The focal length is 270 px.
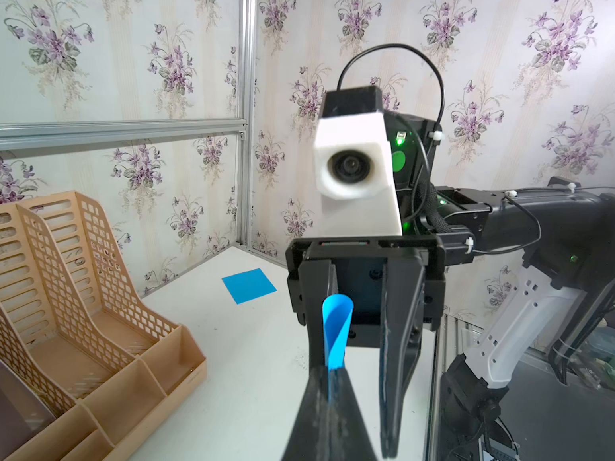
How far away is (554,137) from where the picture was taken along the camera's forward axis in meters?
0.543

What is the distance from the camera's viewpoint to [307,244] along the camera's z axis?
0.591 ft

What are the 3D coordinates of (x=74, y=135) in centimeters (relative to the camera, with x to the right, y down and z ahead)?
(-41.9, -16.2, 52.7)

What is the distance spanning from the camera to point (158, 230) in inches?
29.77

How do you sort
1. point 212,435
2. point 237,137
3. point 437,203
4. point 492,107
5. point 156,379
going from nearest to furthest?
point 437,203 → point 212,435 → point 156,379 → point 492,107 → point 237,137

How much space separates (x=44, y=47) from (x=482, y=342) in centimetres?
86.4

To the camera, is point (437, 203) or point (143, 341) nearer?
point (437, 203)

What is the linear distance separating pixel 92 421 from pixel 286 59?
0.843 metres

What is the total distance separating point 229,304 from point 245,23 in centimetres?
73.5

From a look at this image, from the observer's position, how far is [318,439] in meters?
0.064

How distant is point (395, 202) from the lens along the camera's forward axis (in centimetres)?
14.2

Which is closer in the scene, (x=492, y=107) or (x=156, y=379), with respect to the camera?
(x=156, y=379)

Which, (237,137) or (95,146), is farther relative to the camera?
(237,137)

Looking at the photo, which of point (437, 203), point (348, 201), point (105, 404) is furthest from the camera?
point (105, 404)

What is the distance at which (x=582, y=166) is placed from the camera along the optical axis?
0.532m

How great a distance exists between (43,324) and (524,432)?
97.3cm

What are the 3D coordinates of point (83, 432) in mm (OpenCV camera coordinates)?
(-308, 263, 407)

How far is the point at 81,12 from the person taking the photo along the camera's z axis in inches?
19.82

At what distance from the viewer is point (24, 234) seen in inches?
19.93

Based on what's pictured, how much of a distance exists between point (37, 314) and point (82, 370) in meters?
0.139

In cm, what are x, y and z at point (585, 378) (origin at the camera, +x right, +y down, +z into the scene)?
(69.5, 34.7, 60.5)

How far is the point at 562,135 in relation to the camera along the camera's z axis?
535mm

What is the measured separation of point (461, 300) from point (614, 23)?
0.654 meters
